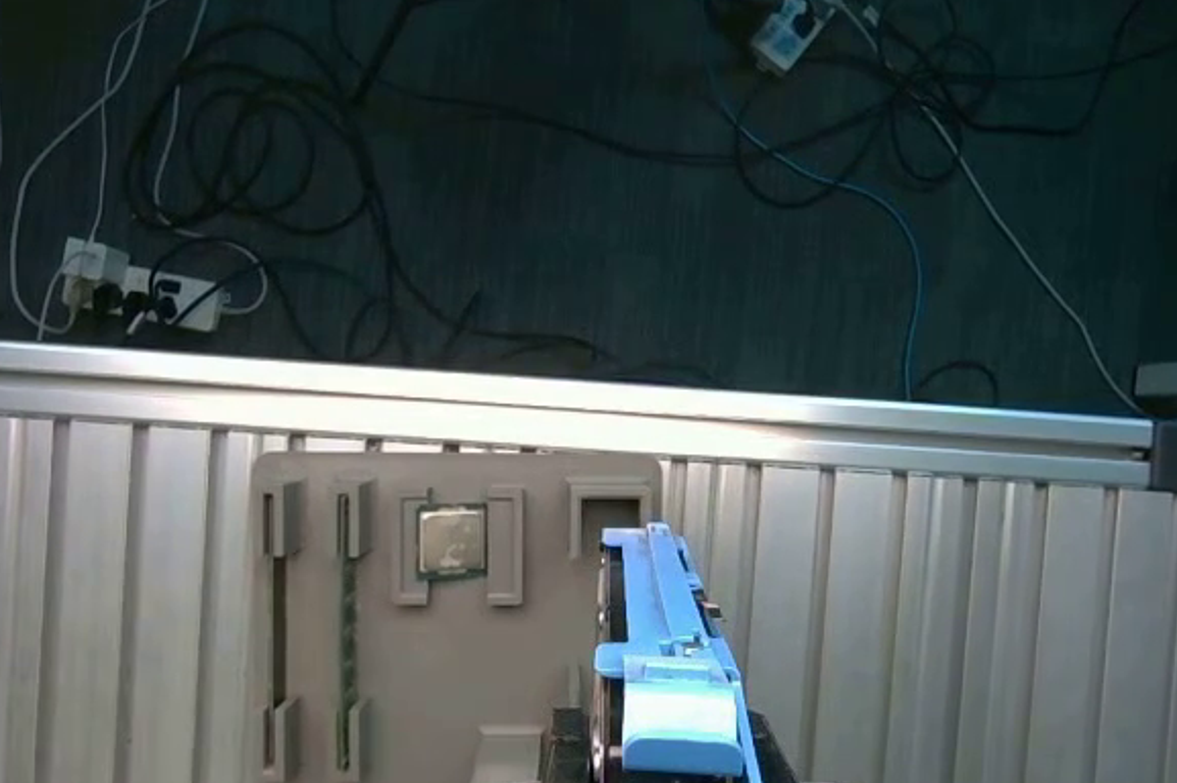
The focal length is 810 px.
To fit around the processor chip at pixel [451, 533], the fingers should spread 33 millimeters.
